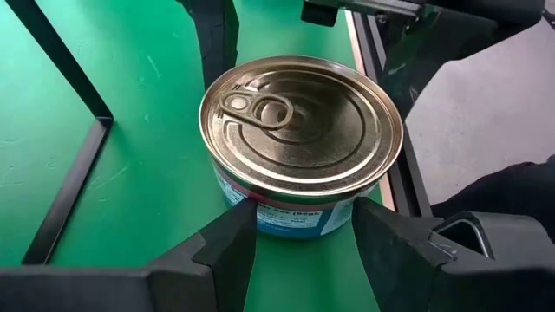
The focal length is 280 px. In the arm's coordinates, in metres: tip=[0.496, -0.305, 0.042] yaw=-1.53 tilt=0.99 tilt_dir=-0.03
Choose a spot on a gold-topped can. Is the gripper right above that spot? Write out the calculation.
Gold-topped can: at (302, 138)
Spot straight below the gripper: (305, 207)
Error right in the picture ≈ -0.004 m
Error up in the picture ≈ 0.018 m
Picture right, in the arm's axes = (cos(yaw), sin(yaw)) = (cos(-1.53), sin(-1.53)) = (0.041, -0.999)
Picture up, in the arm's axes = (-sin(yaw), cos(yaw)) = (0.999, 0.041)
Move = error right * picture right + error up * picture up = -0.004 * (0.041, -0.999) + 0.018 * (0.999, 0.041) = (0.018, 0.005) m
Goal = tip + move = (0.496, -0.305) + (0.018, 0.005) = (0.514, -0.300) m
Length of the move = sqrt(0.018^2 + 0.005^2) = 0.019 m
Lined up (within 0.02 m)? 0.019 < 0.02, so yes
